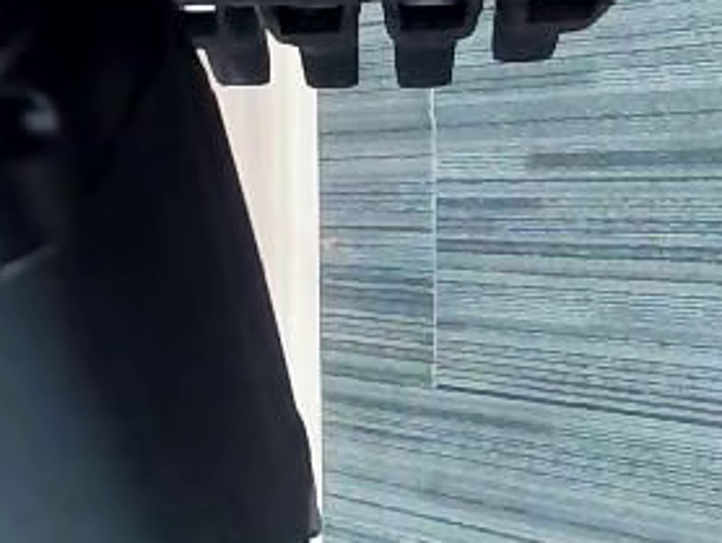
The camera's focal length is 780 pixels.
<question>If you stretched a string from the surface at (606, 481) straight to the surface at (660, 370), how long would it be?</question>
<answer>approx. 10.0cm</answer>
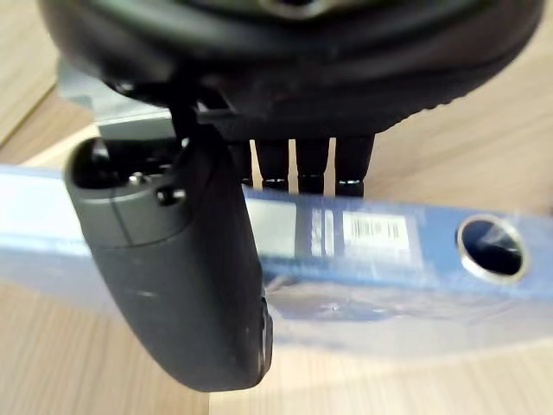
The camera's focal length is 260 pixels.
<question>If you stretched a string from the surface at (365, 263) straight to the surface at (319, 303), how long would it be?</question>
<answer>approx. 5.0cm</answer>
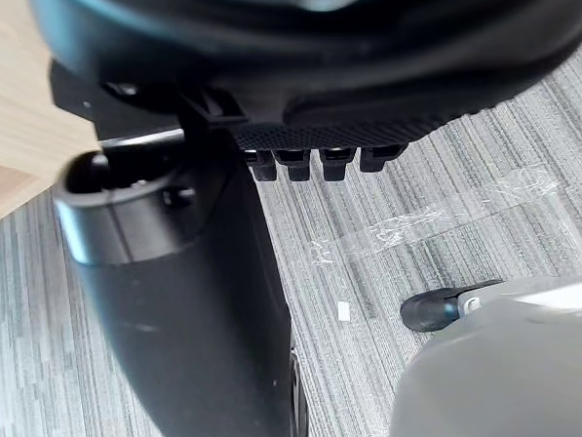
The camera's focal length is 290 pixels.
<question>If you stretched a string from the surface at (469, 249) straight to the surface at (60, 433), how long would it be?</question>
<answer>approx. 116.1cm</answer>
